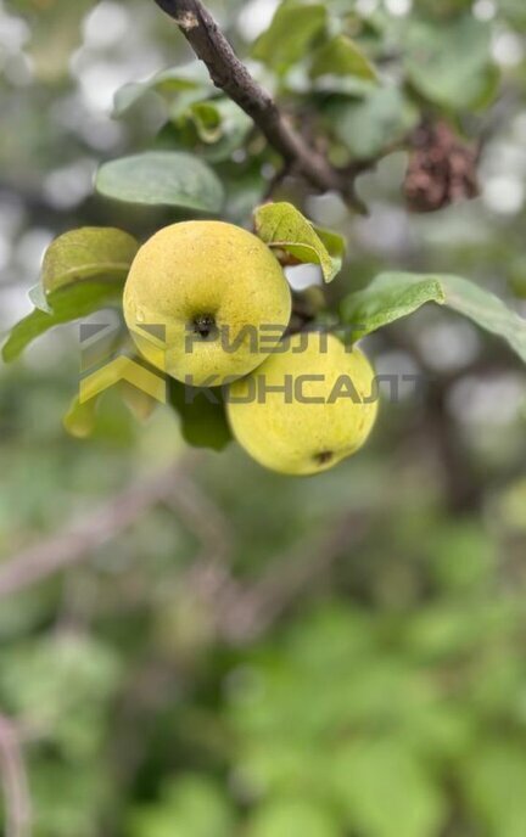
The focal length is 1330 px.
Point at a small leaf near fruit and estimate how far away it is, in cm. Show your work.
Pixel: (300, 237)
Opposite edges: (256, 211), (341, 263)
Span in the image = sqrt((341 - 256)^2 + (263 - 211)^2) = 100 px
Actual span ≈ 3.9 cm
Depth = focal length * actual span / span in the image = 1330 * 3.9 / 100 = 51.9 cm
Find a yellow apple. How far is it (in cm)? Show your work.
Pixel: (206, 302)
Opposite edges: (136, 254), (272, 347)
Span in the image = sqrt((272 - 136)^2 + (347 - 254)^2) = 165 px
Actual span ≈ 6.3 cm
Depth = focal length * actual span / span in the image = 1330 * 6.3 / 165 = 50.8 cm
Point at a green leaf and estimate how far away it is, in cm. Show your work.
Pixel: (162, 180)
Opposite edges: (98, 174), (222, 187)
Span in the image = sqrt((222 - 98)^2 + (187 - 174)^2) = 125 px
Actual span ≈ 5.3 cm
Depth = focal length * actual span / span in the image = 1330 * 5.3 / 125 = 56.4 cm
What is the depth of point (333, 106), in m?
0.67
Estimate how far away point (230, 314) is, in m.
0.50
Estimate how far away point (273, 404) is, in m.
0.54
